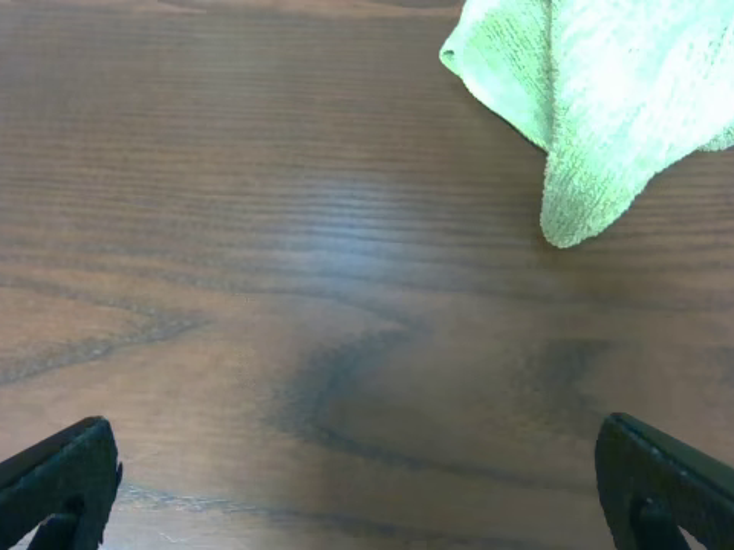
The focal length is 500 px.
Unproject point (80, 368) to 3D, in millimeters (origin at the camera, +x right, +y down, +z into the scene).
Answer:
(-108, 36, 183)

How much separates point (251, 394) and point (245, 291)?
0.139 feet

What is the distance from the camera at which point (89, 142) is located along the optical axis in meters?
0.227

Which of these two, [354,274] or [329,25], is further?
[329,25]

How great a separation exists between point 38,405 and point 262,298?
0.090m

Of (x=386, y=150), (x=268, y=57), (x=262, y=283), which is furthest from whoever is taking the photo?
(x=268, y=57)

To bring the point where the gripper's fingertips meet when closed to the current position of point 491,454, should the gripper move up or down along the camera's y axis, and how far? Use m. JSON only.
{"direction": "down", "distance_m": 0.030}

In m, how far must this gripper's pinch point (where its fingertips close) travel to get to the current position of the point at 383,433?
0.089

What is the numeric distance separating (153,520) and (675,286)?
222mm

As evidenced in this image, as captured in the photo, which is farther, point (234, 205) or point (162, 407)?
point (234, 205)

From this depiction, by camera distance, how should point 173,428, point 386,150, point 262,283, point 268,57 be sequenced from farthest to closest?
point 268,57 > point 386,150 > point 262,283 > point 173,428

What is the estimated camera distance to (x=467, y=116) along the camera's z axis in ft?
0.810

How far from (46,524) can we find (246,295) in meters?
0.122

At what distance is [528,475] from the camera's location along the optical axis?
17.7 cm

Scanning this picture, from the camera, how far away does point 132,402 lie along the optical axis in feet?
0.587

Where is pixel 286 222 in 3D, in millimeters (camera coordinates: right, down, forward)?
(-35, -23, 215)

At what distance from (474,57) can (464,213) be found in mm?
91

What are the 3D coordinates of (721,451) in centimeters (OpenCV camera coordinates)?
(12.9, 6.5, 18.5)

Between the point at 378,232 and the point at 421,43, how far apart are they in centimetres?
12.1

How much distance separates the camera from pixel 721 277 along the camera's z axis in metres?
0.216

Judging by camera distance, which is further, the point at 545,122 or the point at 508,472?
the point at 545,122

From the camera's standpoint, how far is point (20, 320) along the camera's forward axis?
0.189 metres

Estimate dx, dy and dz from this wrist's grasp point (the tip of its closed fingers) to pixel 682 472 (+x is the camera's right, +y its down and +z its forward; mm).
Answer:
(48, -6, -24)

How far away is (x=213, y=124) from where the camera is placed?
0.236 meters

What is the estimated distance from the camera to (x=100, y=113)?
0.772 feet

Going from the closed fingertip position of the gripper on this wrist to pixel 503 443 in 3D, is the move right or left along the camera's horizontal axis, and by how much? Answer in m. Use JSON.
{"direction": "right", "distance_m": 0.053}

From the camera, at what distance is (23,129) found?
22.9 centimetres
